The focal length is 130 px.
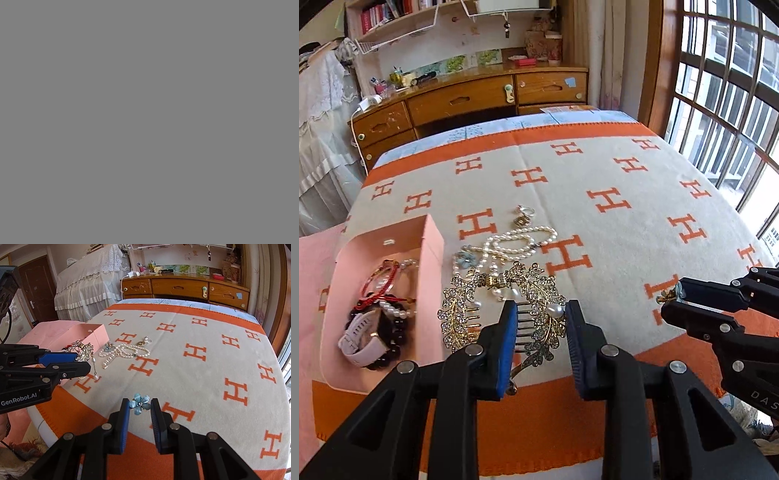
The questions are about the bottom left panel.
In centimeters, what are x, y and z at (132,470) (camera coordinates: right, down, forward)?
(-1.4, 12.8, 11.0)

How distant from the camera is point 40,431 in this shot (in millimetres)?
145

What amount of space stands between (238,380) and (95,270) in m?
1.63

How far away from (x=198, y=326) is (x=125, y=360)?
0.22 metres

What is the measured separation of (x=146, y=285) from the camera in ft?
3.34

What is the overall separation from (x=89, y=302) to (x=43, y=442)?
156.8cm

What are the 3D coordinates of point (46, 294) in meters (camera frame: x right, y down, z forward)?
(-2.412, -1.736, 2.099)

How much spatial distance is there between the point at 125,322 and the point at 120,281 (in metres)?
1.14

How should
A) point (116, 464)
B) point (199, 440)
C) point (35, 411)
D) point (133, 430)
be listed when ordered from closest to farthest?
point (199, 440) → point (116, 464) → point (133, 430) → point (35, 411)

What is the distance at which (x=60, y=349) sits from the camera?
316 mm

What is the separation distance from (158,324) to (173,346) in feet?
0.38

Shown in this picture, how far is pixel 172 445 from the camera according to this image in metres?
0.07

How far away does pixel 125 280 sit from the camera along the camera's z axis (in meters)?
1.06

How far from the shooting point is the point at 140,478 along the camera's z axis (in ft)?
0.33

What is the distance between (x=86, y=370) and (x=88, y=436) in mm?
95

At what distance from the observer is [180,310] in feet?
1.36

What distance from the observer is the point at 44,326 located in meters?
1.11

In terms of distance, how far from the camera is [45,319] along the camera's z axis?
2310 millimetres

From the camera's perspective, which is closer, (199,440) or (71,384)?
(199,440)

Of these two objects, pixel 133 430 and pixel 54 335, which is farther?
pixel 54 335

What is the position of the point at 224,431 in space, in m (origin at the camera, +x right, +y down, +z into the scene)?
(0.106, 0.090, 0.127)

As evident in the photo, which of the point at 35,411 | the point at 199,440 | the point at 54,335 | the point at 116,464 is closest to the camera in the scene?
the point at 199,440
